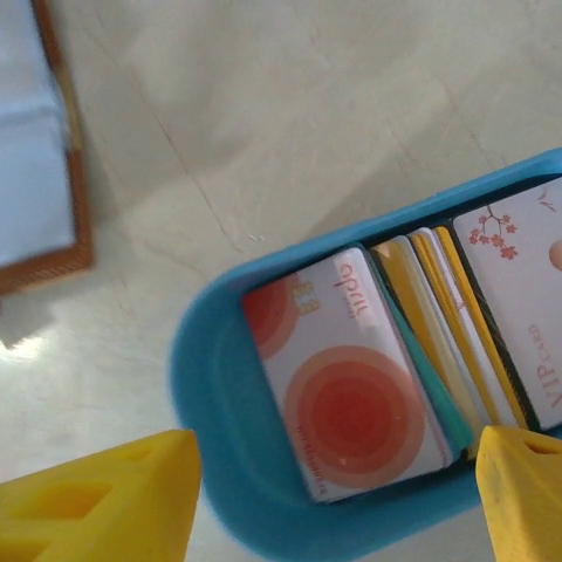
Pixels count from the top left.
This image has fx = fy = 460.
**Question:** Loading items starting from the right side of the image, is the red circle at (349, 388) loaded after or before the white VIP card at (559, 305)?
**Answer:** after

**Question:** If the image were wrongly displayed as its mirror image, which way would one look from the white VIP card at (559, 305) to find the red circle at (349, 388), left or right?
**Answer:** right

